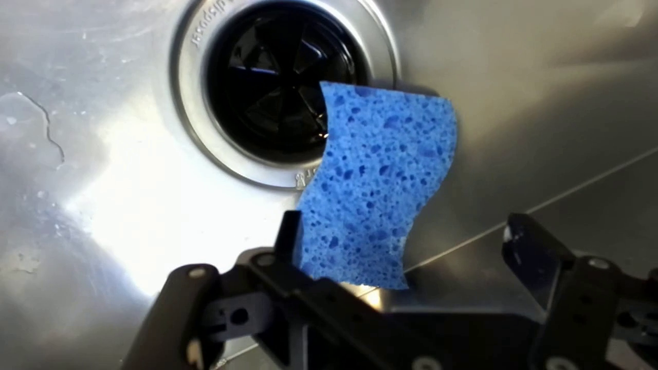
The segment joining pixel 197,233 and the drain at 283,81 has a length of 107 millimeters.
The depth at pixel 509,105 is 208 millimeters.
The distance separating the blue sponge at 380,174 and pixel 509,105 is roughly 82 millimeters.
Along the camera's viewing axis, the blue sponge at 380,174 is 200 millimeters out.
Pixel 550,79 and pixel 41,290 sit about 328 millimeters from each other.
By my estimate, the drain at 283,81 is 232 millimeters from the camera.
